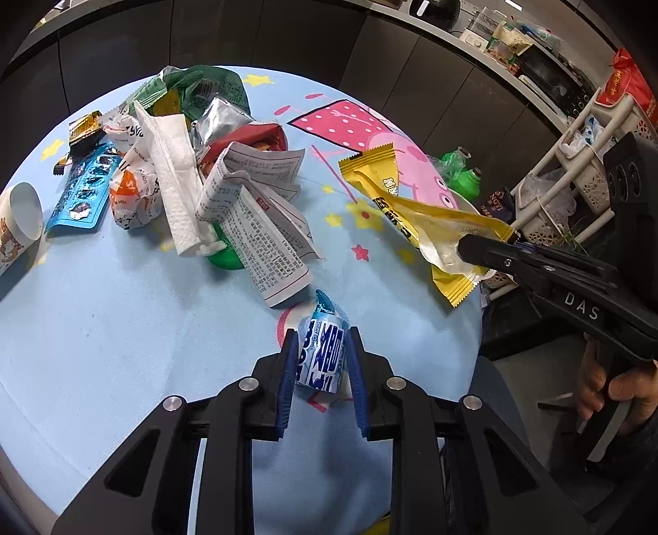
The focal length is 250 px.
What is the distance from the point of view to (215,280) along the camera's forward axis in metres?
0.135

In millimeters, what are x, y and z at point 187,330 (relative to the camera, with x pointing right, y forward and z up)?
(-71, 118, -28)

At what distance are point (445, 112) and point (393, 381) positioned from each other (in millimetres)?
1371

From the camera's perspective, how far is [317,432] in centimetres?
11.1

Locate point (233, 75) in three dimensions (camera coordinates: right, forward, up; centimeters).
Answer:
(-7.8, 15.8, 17.6)

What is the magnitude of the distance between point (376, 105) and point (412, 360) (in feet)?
4.867

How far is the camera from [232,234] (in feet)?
0.417

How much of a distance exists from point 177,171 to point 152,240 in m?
0.047

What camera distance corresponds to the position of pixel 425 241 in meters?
0.142

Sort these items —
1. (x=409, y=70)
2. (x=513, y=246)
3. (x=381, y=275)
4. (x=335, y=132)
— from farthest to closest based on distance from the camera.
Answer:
(x=409, y=70) > (x=335, y=132) > (x=381, y=275) > (x=513, y=246)

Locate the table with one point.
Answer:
(103, 329)

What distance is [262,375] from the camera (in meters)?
0.084

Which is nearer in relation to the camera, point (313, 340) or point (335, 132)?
point (313, 340)

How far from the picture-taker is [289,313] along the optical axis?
0.138 meters

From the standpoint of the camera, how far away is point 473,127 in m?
0.920

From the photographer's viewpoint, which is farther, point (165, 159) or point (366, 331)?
point (366, 331)

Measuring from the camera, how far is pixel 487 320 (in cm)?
90.3

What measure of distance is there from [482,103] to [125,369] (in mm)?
1409
